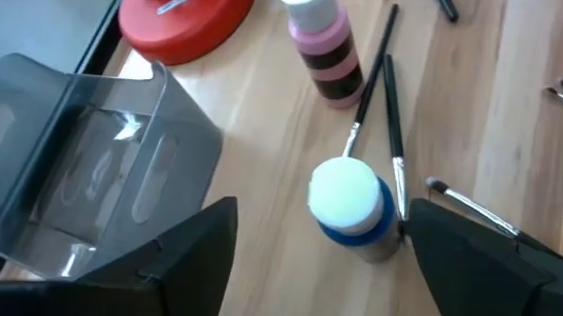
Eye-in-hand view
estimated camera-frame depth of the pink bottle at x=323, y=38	18.5 cm
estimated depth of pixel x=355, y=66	21.3 cm
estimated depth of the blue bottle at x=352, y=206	12.1 cm
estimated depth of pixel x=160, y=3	32.3 cm
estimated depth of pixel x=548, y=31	21.1 cm
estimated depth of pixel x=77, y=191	30.5 cm
